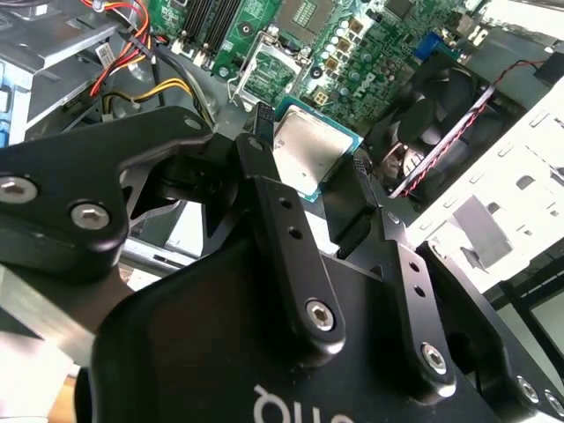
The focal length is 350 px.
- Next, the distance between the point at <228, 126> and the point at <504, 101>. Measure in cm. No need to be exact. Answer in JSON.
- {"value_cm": 19}
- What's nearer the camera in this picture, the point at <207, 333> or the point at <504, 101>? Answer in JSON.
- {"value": "point at <207, 333>"}
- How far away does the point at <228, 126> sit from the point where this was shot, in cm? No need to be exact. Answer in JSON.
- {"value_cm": 29}
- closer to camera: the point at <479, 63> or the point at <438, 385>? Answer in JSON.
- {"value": "point at <438, 385>"}
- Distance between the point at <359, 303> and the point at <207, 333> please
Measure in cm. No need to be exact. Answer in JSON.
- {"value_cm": 4}
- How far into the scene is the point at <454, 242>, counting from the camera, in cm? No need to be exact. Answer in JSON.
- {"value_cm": 48}
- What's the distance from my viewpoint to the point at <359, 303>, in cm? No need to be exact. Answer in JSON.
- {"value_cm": 9}
